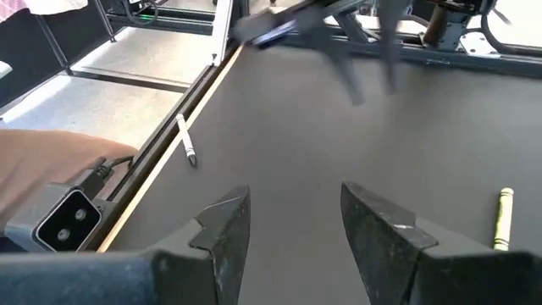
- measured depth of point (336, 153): 0.317 meters.
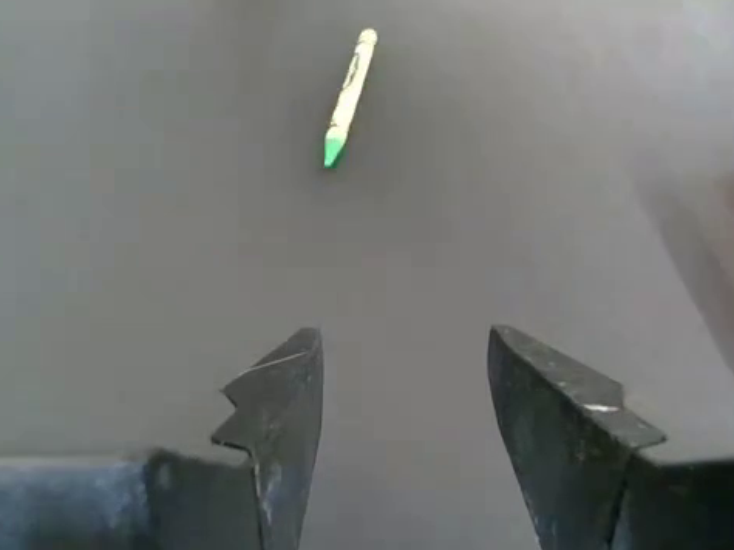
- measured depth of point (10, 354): 0.166 meters.
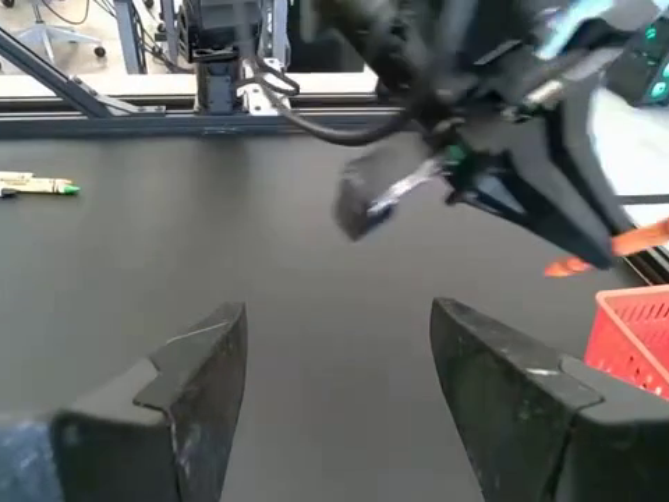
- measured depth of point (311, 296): 0.352 meters.
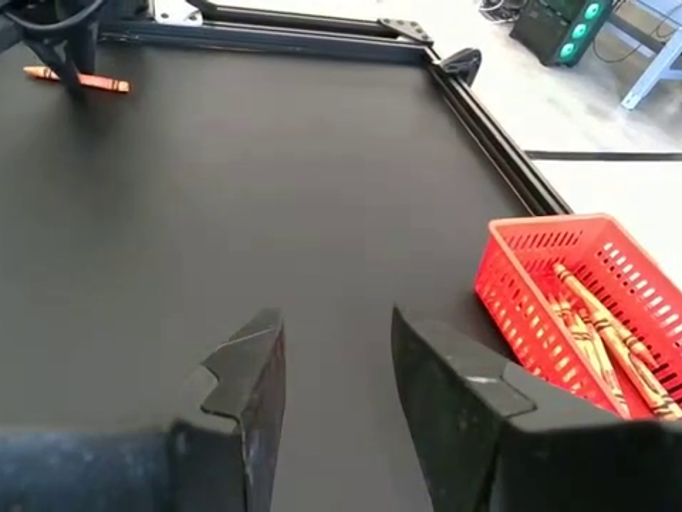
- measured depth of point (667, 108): 2.891 meters.
